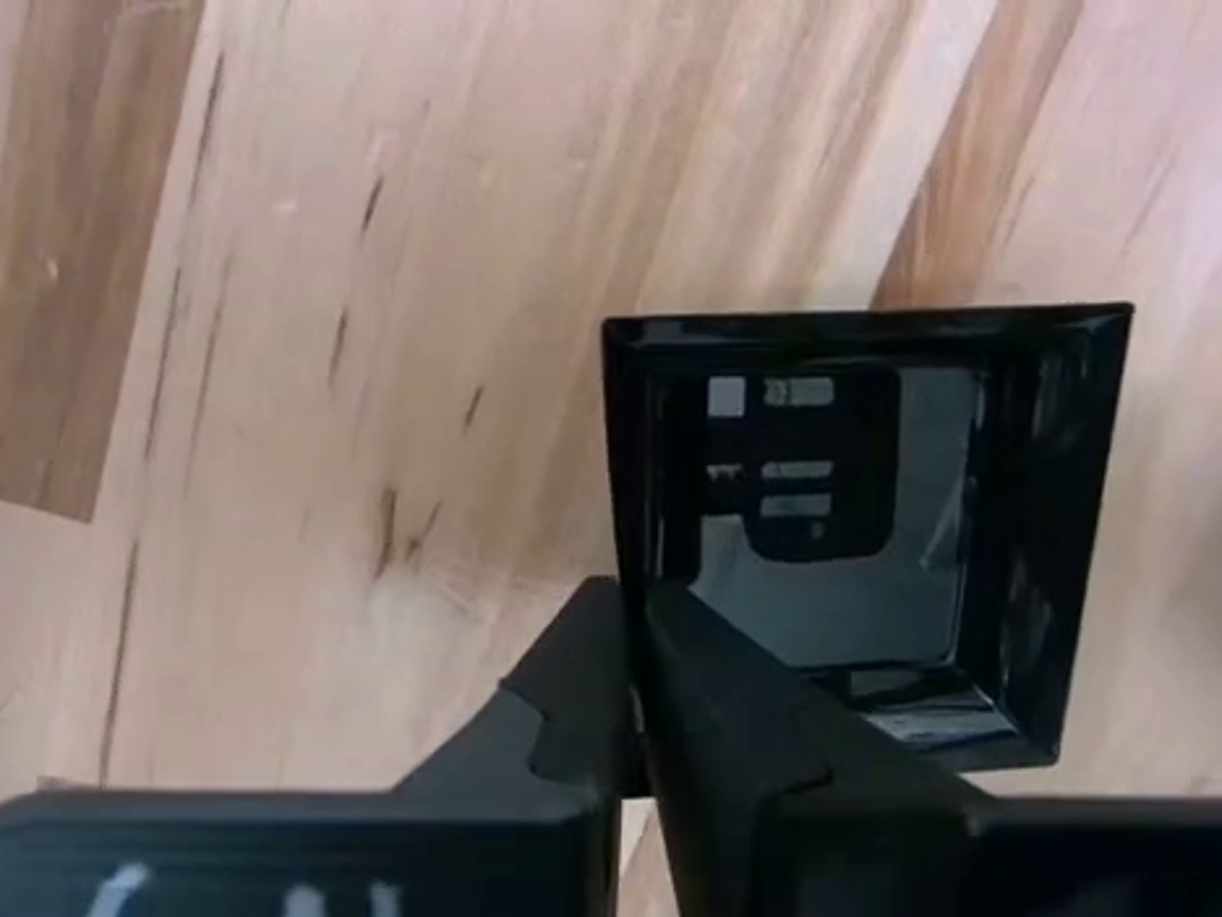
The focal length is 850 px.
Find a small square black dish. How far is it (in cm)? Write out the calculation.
Location: (862, 453)
Edge pixels: (617, 549), (1095, 535)
Apparent size = sqrt((1095 - 617)^2 + (549 - 535)^2) = 478 px
Actual size: about 5.9 cm
Distance = focal length * actual size / apparent size = 850 * 5.9 / 478 = 10.5 cm
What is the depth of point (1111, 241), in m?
0.111
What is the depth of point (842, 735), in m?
0.067
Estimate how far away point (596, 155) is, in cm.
10.2
